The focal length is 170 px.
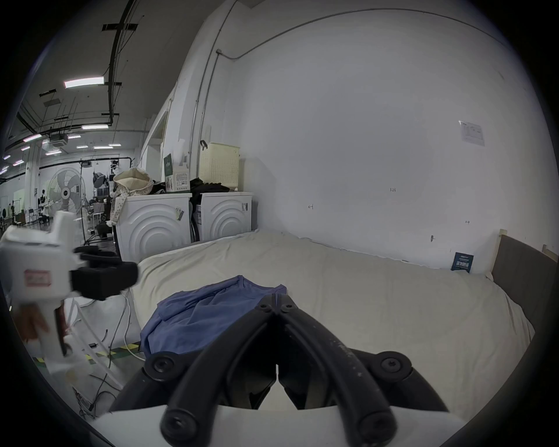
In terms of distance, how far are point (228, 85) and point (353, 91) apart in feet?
6.560

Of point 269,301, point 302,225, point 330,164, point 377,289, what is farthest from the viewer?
point 302,225

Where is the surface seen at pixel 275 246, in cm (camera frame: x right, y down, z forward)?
(-2.5, 14.4, 105.9)

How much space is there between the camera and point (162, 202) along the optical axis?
3.071 ft

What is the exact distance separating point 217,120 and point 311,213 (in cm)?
191.7

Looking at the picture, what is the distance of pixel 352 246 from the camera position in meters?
1.166

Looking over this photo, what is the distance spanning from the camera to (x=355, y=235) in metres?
1.148

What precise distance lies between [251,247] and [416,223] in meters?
1.110

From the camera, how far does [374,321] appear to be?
39.7 centimetres

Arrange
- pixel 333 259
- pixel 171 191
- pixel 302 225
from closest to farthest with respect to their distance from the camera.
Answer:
pixel 333 259 → pixel 171 191 → pixel 302 225

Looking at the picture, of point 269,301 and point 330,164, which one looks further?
point 330,164

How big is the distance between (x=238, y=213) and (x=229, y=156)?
0.629 m

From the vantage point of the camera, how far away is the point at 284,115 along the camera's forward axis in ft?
4.581

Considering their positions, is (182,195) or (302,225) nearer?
(182,195)

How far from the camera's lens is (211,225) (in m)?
1.282

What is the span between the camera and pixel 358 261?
871 mm

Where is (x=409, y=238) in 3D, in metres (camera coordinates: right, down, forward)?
(0.881, 0.097, 0.899)

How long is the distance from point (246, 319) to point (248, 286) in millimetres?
560

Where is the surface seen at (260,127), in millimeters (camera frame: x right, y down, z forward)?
(-214, -1057, 1610)

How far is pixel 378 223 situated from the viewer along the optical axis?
1.034 meters

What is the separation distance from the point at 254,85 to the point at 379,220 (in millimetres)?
2054

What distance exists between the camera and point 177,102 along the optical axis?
1.681 metres
